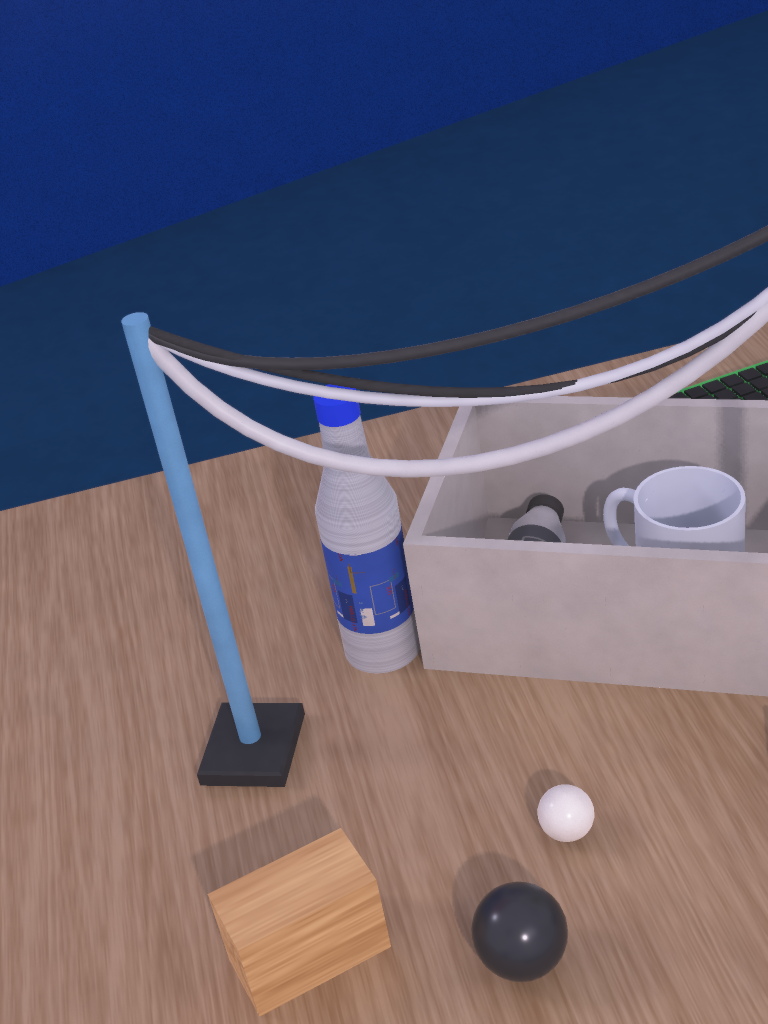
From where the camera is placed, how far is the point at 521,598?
0.995 m

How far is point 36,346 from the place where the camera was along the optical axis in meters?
3.339

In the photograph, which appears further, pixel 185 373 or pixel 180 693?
pixel 180 693

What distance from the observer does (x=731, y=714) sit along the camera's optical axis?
3.215ft

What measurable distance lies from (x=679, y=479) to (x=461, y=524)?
0.570 feet

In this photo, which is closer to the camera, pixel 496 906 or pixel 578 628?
pixel 496 906

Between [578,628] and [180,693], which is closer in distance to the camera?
[578,628]

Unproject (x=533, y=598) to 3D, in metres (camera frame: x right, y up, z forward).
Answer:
(0.106, -0.061, 0.992)

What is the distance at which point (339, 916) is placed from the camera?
827mm

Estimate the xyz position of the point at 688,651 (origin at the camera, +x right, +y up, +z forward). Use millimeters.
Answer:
(214, -98, 983)

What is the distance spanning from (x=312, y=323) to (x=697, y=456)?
220.0cm

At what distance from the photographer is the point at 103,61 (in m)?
3.516

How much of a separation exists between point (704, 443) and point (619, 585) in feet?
0.635

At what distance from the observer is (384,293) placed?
3305 mm

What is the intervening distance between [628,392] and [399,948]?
2.129ft

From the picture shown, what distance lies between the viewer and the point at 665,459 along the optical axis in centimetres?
111.9

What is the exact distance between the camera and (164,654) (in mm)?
1120

